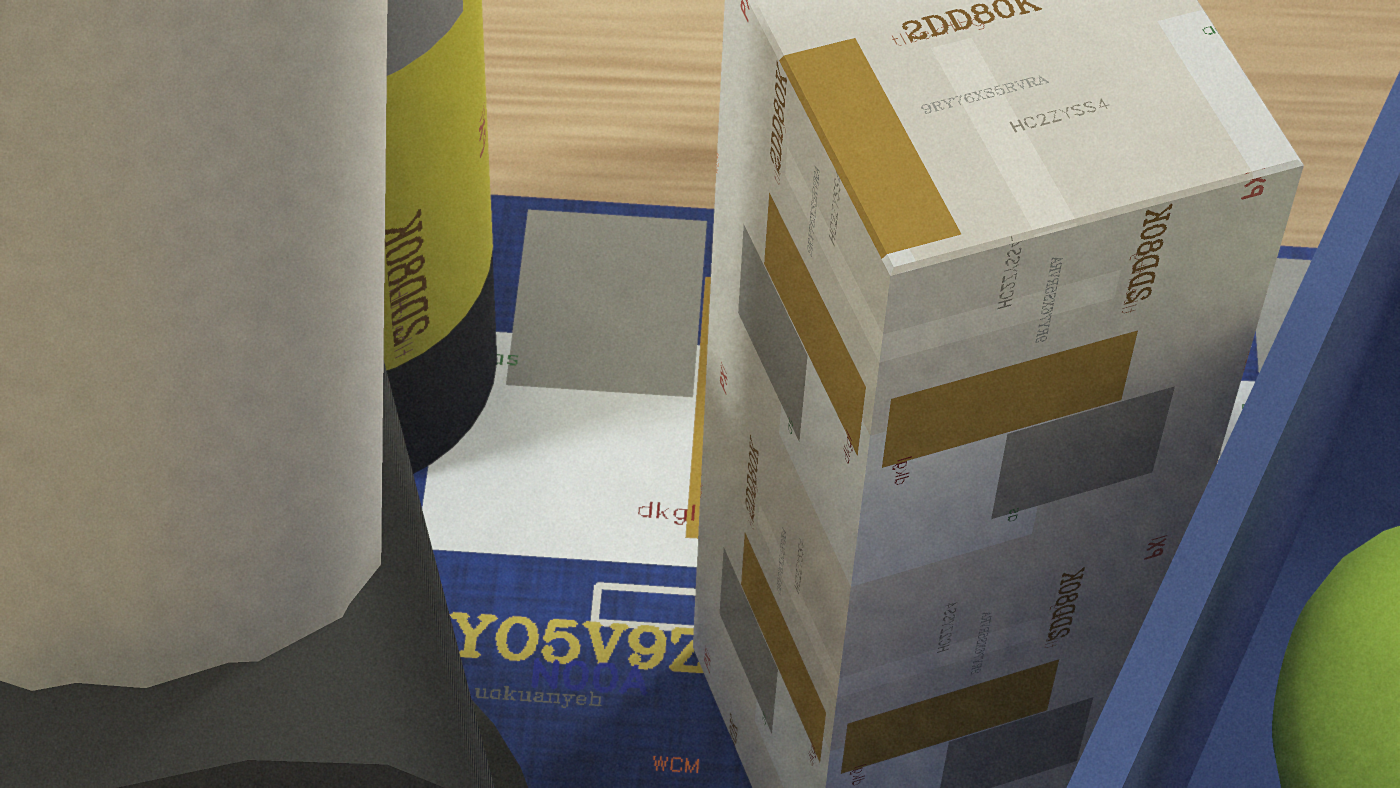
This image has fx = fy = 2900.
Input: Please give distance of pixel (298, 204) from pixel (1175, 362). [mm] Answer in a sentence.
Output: The estimated distance from pixel (1175, 362) to pixel (298, 204) is 165 millimetres.
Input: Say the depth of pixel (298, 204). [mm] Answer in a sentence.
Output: From the viewpoint of this photo, pixel (298, 204) is 355 millimetres away.
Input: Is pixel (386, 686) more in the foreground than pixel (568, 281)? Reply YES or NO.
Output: YES
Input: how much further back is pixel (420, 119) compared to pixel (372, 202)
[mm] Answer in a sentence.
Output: The depth gap between pixel (372, 202) and the farther pixel (420, 119) is 176 millimetres.
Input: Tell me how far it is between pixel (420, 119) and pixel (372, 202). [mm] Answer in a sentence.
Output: The actual distance between pixel (420, 119) and pixel (372, 202) is close to 179 millimetres.
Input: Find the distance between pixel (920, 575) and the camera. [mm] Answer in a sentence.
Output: In camera coordinates, pixel (920, 575) has a depth of 485 millimetres.
